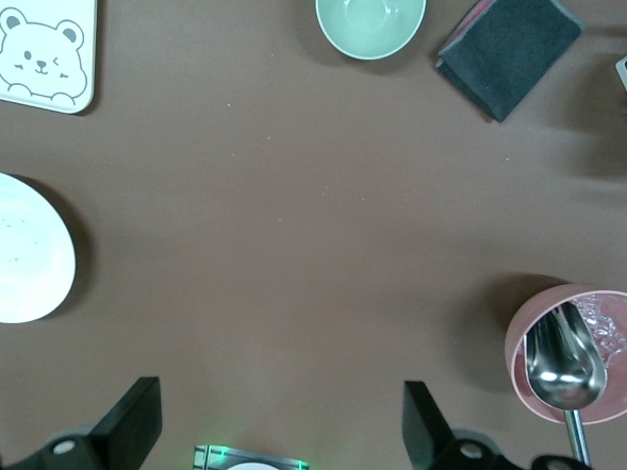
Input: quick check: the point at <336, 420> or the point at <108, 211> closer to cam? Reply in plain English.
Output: Between the point at <336, 420> and the point at <108, 211>, the lens is nearest to the point at <108, 211>.
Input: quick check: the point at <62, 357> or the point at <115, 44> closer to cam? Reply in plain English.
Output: Between the point at <62, 357> and the point at <115, 44>, the lens is nearest to the point at <115, 44>.
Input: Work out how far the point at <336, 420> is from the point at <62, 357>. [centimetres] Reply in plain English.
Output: The distance of the point at <336, 420> from the point at <62, 357> is about 45.4cm.
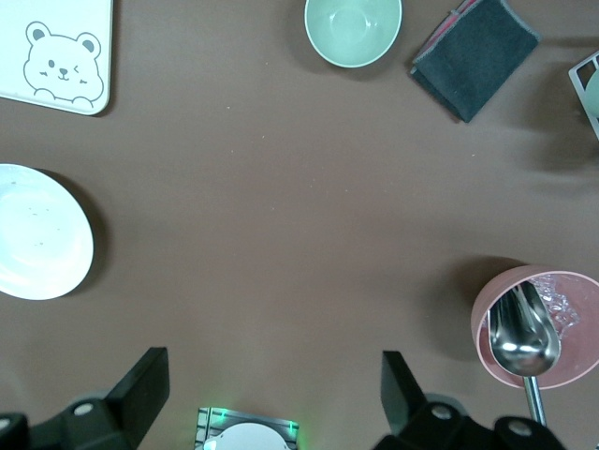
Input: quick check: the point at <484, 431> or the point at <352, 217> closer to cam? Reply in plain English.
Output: Between the point at <484, 431> and the point at <352, 217>, the lens is nearest to the point at <484, 431>.
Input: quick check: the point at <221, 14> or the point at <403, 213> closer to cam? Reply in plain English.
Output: Between the point at <221, 14> and the point at <403, 213>, the lens is nearest to the point at <221, 14>.
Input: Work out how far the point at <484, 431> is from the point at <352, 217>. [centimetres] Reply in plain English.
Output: The distance of the point at <484, 431> from the point at <352, 217> is about 48.2cm.
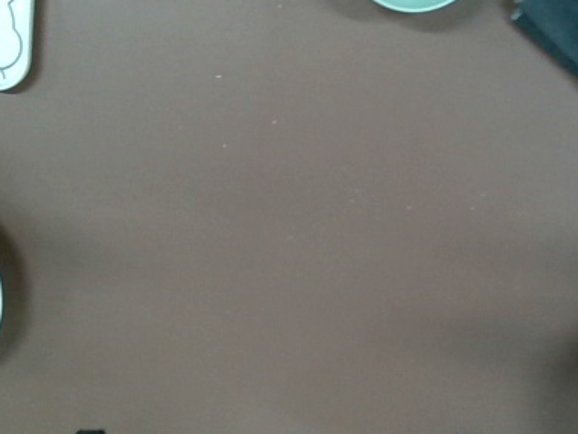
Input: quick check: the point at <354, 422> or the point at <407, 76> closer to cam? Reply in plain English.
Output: Between the point at <354, 422> and the point at <407, 76>, the lens is nearest to the point at <407, 76>.
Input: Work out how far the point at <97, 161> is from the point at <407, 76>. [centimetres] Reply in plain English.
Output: The distance of the point at <97, 161> from the point at <407, 76> is about 30.6cm.
